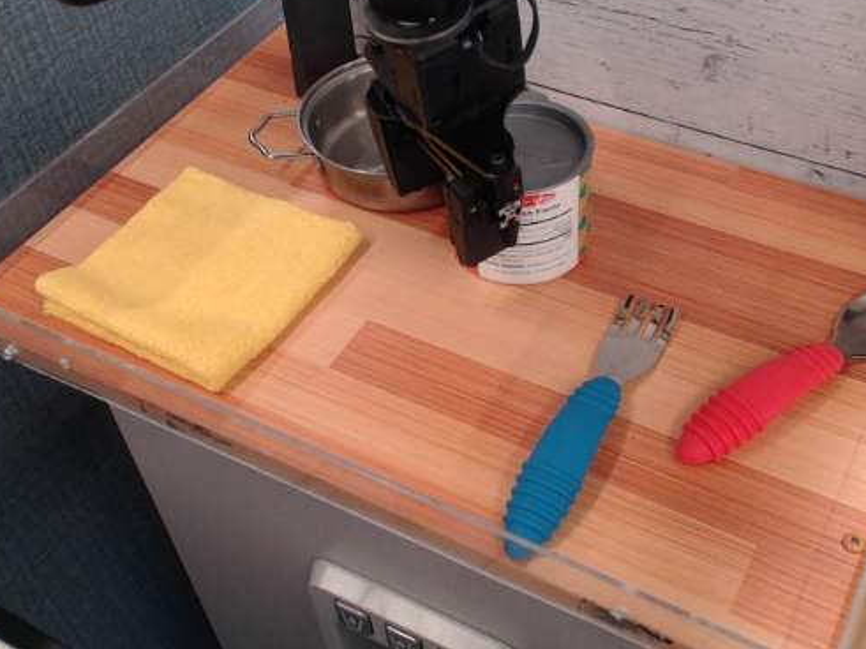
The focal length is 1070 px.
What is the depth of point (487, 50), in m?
0.406
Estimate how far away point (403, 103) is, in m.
0.426
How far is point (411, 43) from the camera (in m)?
0.381
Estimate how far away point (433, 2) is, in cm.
37.6
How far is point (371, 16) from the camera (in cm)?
38.8
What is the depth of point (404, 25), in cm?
38.3
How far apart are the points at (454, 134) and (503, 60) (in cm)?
3.5
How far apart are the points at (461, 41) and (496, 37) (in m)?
0.016
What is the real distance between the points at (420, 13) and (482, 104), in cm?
5.2
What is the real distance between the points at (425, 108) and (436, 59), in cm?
2.2
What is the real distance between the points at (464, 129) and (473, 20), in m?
0.042
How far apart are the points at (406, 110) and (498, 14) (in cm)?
5.4
